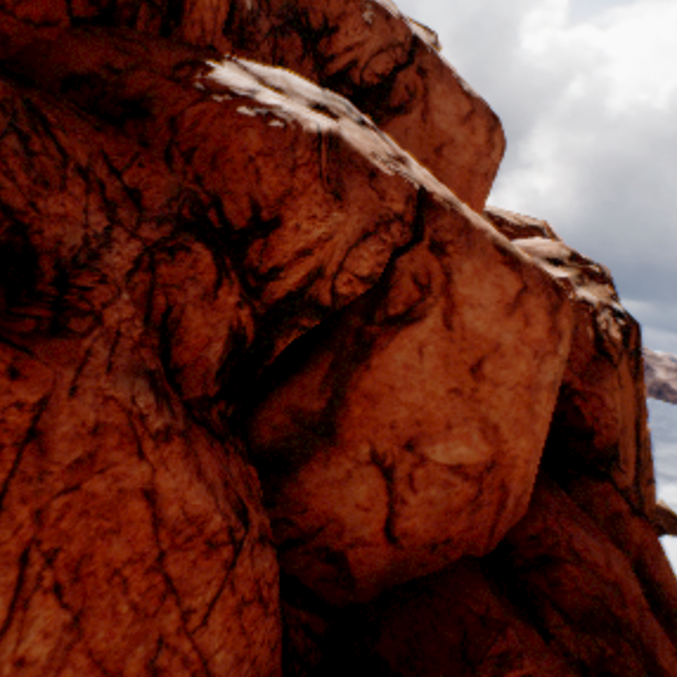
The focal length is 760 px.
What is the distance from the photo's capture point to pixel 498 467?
71.7 ft

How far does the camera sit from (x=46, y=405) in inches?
438

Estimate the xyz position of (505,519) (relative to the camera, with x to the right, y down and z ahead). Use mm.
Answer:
(4879, 5174, 22753)

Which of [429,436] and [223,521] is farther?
[429,436]

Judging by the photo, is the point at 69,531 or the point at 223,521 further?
the point at 223,521

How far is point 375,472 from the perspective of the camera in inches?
780

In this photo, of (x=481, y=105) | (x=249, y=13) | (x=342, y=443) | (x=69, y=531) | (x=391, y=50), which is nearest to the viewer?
(x=69, y=531)

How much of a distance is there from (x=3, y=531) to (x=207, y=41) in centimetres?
1563

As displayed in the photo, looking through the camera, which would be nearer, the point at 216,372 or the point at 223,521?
the point at 223,521

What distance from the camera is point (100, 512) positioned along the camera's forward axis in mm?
11760

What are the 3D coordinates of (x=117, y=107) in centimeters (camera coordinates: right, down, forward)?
(-472, -498, 1575)

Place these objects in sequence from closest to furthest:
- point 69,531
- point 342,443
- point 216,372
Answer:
point 69,531 < point 216,372 < point 342,443

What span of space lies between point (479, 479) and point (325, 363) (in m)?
5.93

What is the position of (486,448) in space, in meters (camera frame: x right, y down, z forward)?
(4.15, 2.97, 21.63)

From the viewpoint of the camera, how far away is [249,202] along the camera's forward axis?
15.8 m

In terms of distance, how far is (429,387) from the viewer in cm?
2053

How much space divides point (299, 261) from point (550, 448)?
1726 centimetres

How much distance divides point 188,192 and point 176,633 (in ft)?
26.8

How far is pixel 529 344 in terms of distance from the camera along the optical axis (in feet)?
74.8

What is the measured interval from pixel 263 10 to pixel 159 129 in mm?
12930

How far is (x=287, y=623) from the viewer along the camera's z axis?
58.1 ft

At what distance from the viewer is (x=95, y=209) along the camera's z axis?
1317 cm

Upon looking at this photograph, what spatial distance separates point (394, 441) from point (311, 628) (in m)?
4.89
